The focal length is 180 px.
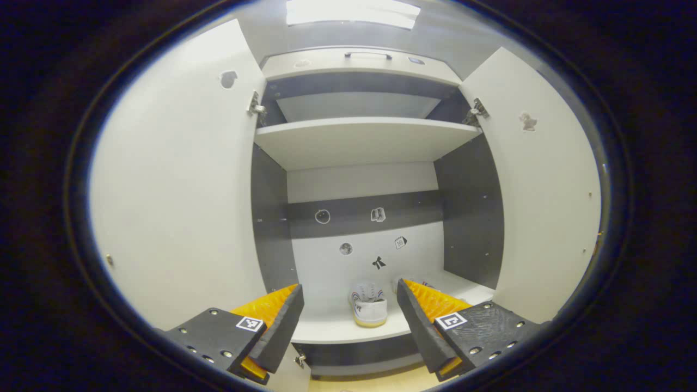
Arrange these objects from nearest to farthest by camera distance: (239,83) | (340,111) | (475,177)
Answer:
(239,83), (475,177), (340,111)

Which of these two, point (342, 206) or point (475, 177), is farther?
point (342, 206)

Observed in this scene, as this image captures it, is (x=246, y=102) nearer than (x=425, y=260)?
Yes

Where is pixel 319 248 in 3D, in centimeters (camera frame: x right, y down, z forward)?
(-8.7, 18.1, 52.0)

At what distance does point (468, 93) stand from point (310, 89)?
16.72 inches

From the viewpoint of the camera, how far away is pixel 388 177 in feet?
1.85

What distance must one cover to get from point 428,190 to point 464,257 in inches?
11.58

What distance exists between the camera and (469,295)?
30.6 centimetres

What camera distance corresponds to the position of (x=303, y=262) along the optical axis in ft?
1.67

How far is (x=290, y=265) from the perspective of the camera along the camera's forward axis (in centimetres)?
44.7

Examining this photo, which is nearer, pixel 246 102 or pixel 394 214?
pixel 246 102

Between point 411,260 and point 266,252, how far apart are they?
457mm

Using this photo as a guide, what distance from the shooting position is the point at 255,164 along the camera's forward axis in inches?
11.99

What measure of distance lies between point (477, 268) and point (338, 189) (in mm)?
522

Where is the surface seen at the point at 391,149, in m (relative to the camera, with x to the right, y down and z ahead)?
(0.124, -0.153, 0.461)

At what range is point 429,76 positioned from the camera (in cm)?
30.6

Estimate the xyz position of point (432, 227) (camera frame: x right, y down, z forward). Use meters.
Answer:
(0.297, 0.117, 0.549)

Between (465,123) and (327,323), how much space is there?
0.69 m

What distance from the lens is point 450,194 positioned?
1.678ft

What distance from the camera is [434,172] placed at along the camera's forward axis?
57.8 cm

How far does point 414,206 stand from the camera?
1.822 feet

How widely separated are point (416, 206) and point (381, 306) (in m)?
0.38

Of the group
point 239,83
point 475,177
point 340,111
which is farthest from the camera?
point 340,111
